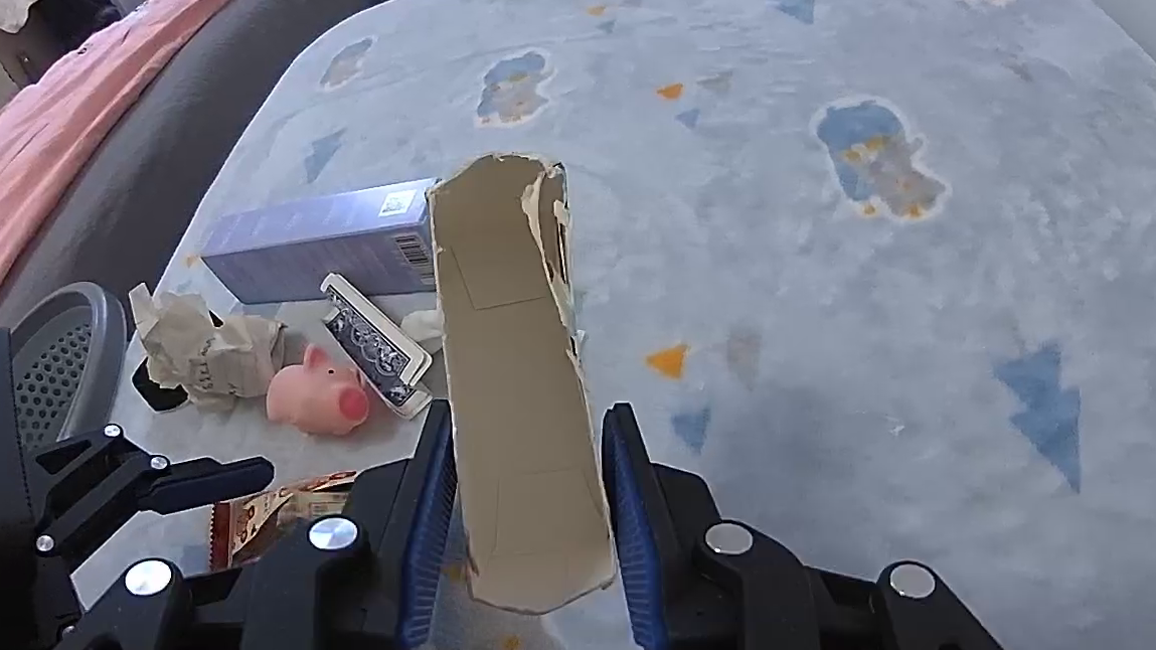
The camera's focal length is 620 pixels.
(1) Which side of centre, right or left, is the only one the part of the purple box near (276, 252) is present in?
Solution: Left.
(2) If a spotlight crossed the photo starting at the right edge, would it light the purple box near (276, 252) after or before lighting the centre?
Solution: After.
